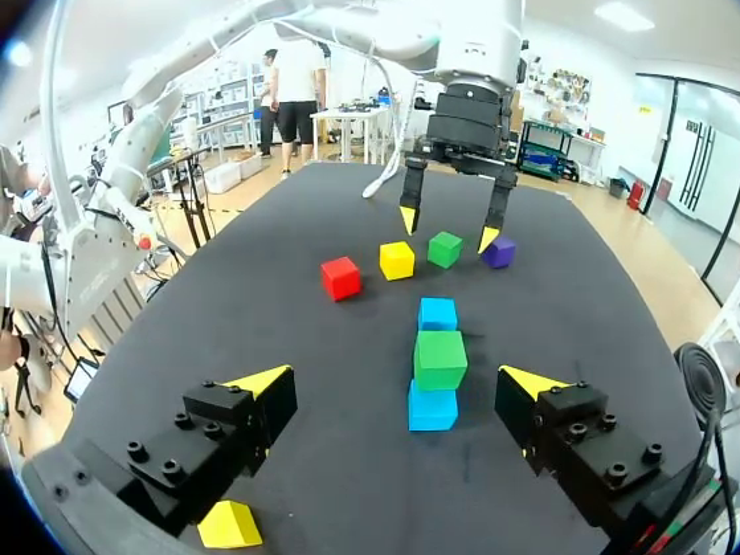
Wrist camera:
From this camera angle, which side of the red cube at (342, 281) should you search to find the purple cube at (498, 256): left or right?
Right.

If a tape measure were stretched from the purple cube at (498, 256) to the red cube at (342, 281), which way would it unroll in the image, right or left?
Left.

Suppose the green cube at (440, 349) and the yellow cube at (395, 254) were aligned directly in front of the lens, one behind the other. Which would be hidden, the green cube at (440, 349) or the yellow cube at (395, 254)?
The yellow cube.

